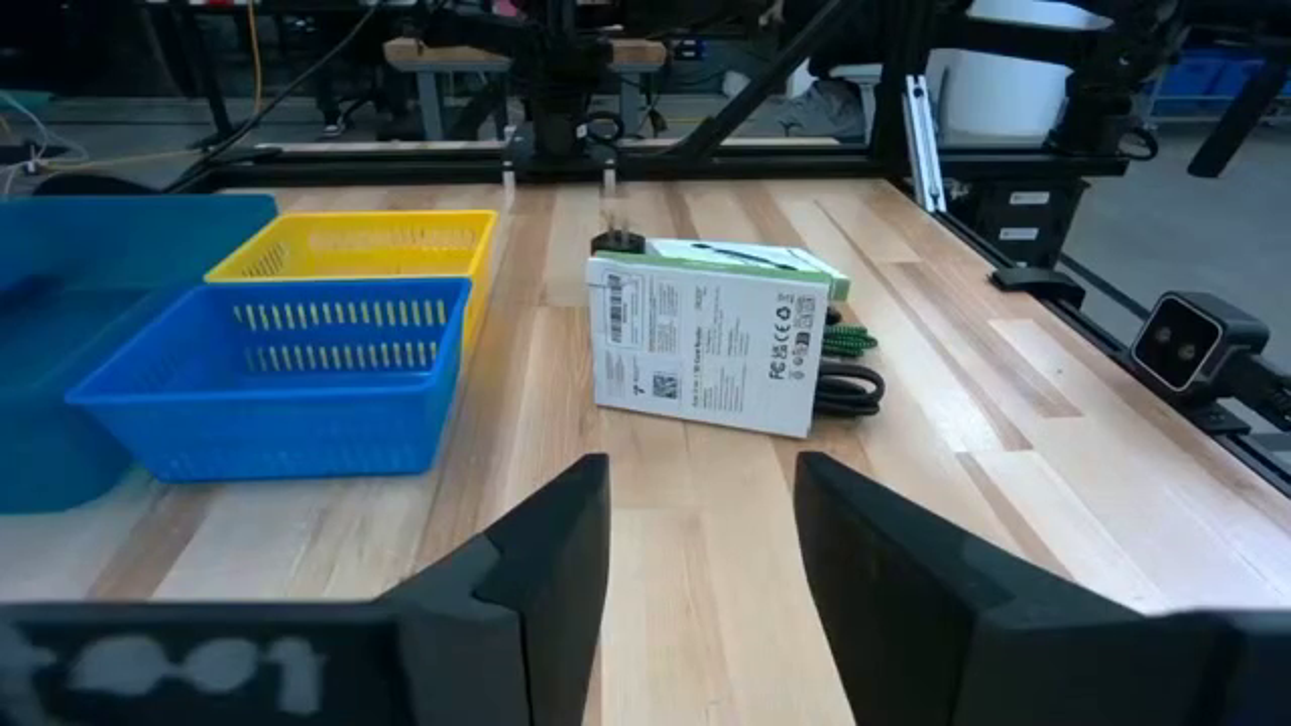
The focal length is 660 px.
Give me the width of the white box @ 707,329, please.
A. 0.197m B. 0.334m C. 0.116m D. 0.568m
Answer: C. 0.116m
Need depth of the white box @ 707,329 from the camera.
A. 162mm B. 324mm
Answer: B. 324mm
